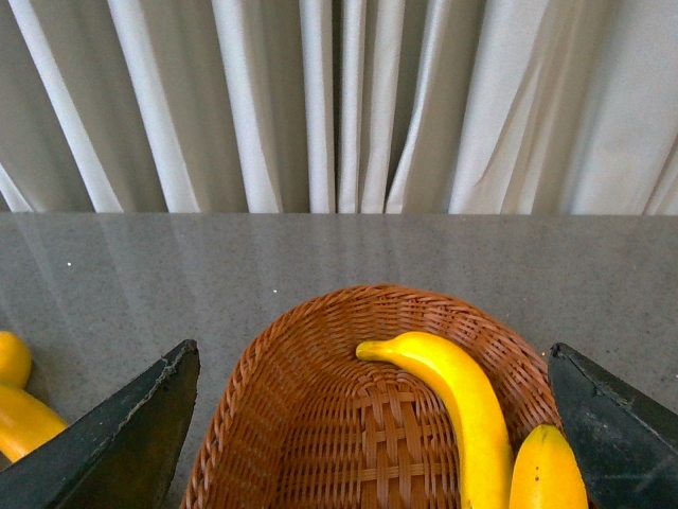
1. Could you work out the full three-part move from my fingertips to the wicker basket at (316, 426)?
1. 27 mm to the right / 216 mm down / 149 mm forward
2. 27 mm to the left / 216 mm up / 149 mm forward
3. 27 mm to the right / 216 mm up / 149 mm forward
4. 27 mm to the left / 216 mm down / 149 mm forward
4.
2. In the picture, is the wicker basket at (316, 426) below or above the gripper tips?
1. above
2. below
2.
